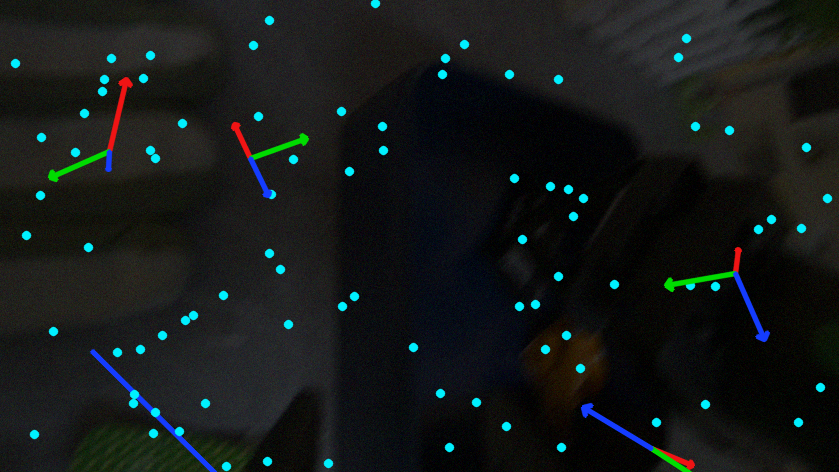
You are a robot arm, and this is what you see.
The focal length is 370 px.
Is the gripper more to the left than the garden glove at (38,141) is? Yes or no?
No
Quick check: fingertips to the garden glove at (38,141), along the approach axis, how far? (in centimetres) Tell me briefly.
Estimated 5.2 cm.
